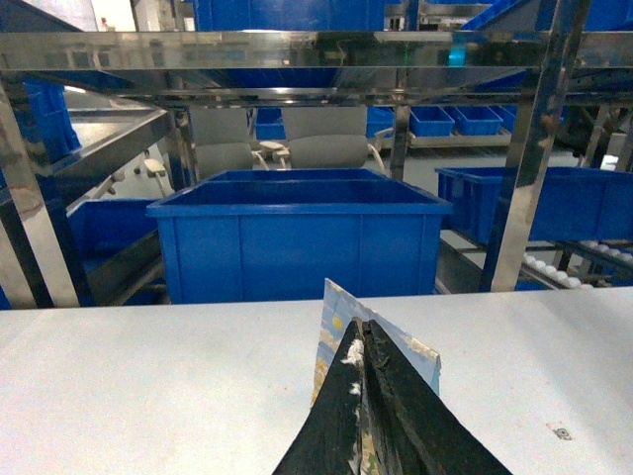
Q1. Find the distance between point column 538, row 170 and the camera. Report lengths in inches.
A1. 20.3 in

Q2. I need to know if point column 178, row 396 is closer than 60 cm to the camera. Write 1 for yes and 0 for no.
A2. 1

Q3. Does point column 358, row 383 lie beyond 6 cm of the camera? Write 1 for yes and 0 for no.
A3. 1

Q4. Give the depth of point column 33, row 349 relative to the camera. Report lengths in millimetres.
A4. 492 mm

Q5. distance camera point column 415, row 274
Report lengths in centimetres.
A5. 65.6 cm

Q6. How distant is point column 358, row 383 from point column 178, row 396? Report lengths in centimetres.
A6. 41.0 cm

